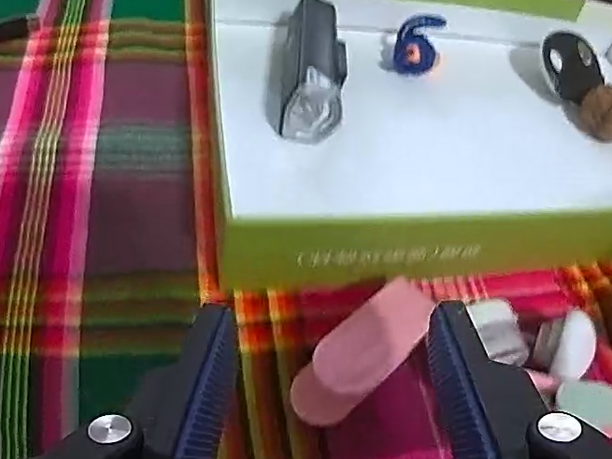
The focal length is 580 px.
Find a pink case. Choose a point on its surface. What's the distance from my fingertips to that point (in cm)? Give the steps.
Where the fingertips would meet: pixel (331, 321), depth ≈ 13.1 cm
Pink case: pixel (361, 359), depth ≈ 13.8 cm
Forward = object depth − fingertip depth = 13.8 − 13.1 = 0.7 cm
Right of the fingertips ≈ 0.7 cm
Down from the fingertips ≈ 1.2 cm
Distance = √(forward² + right² + down²) = √(0.7² + 0.7² + 1.2²) = 1.6 cm
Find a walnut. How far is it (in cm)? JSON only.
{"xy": [608, 116], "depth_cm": 24.5}
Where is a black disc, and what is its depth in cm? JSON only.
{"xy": [571, 66], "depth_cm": 26.5}
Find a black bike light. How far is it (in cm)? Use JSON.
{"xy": [309, 78], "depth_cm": 19.8}
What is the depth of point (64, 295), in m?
0.157
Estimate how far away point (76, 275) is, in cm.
16.2
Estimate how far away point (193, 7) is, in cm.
26.6
